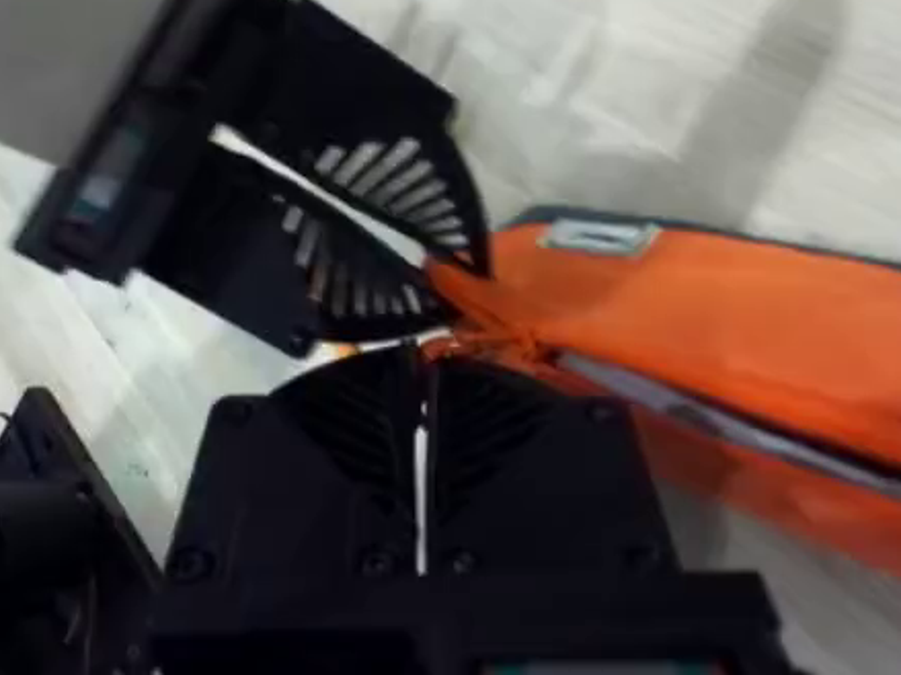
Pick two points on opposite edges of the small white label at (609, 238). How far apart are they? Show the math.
True span ≈ 3.7 cm
Opposite edges: (545, 235), (651, 241)
Span in the image = √((651 - 545)² + (241 - 235)²) = 106 px
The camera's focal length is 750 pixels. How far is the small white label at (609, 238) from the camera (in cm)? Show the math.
Depth = focal length × true span / span in the image = 750 × 3.7 / 106 = 26.2 cm
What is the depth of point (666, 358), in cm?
20.2
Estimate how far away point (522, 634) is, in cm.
9.7
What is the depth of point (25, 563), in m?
0.40
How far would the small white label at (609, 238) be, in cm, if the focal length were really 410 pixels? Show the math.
Depth = focal length × true span / span in the image = 410 × 3.7 / 106 = 14.3 cm
